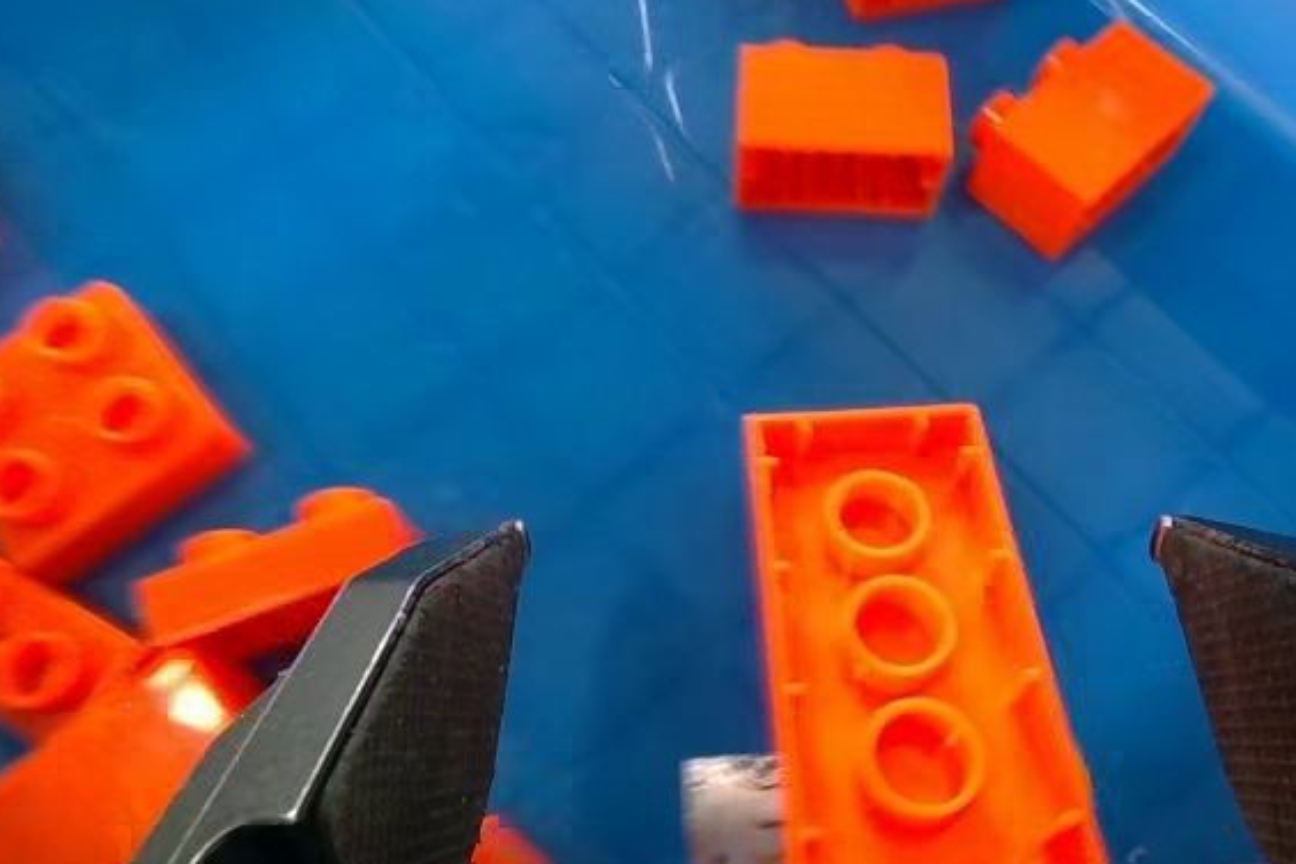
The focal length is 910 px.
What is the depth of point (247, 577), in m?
0.115
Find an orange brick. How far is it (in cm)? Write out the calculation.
Location: (936, 775)
Edges: (767, 678), (1046, 650)
Span in the image = √((1046 - 767)² + (678 - 650)²) = 280 px
Physical span ≈ 3.2 cm
Distance from the camera = focal length × physical span / span in the image = 910 × 3.2 / 280 = 10.4 cm
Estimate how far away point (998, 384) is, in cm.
14.4
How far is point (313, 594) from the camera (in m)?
0.115
